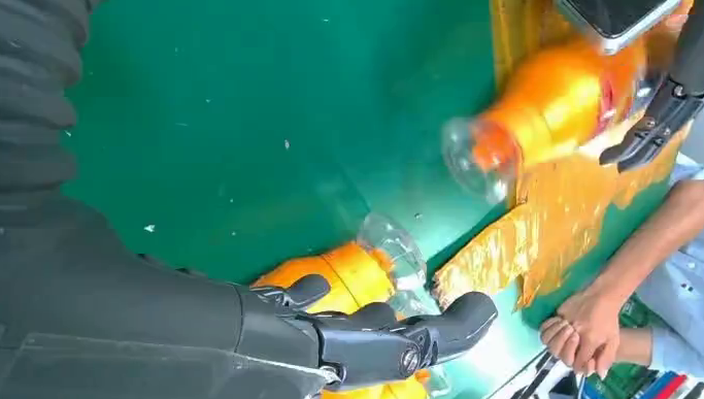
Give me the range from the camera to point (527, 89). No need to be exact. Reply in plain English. Seen from the camera, point (527, 89) lies at a depth of 31 cm.
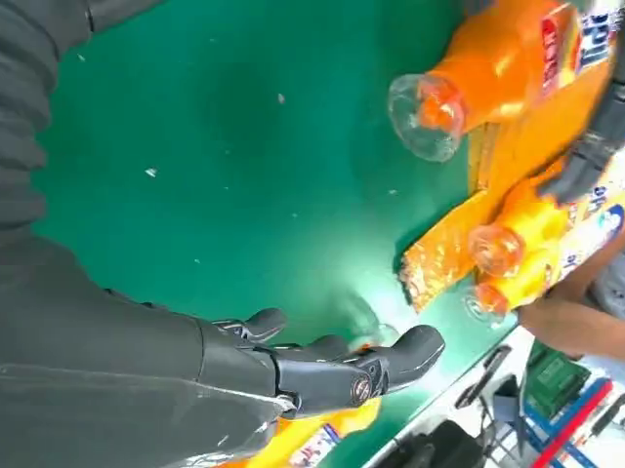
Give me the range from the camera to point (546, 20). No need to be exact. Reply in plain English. Seen from the camera, point (546, 20) lies at a depth of 29 cm.
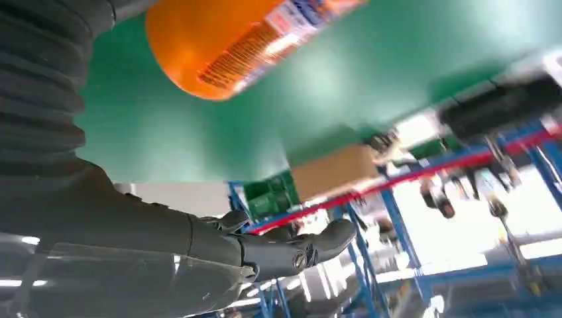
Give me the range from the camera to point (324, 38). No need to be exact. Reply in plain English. Seen from the camera, point (324, 38) lies at a depth of 31 cm.
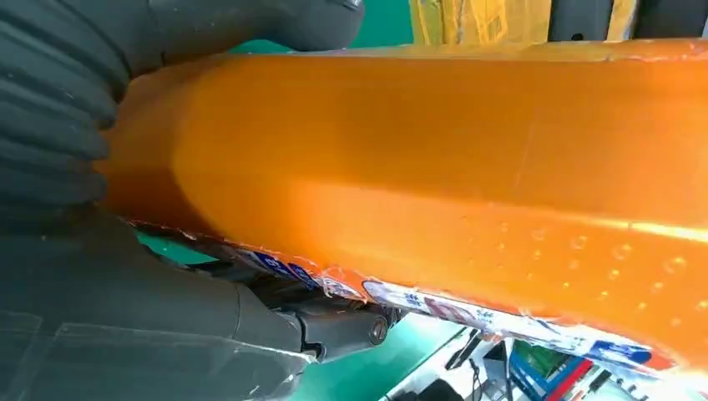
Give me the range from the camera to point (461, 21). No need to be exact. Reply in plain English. Seen from the camera, point (461, 21) lies at a depth of 31 cm.
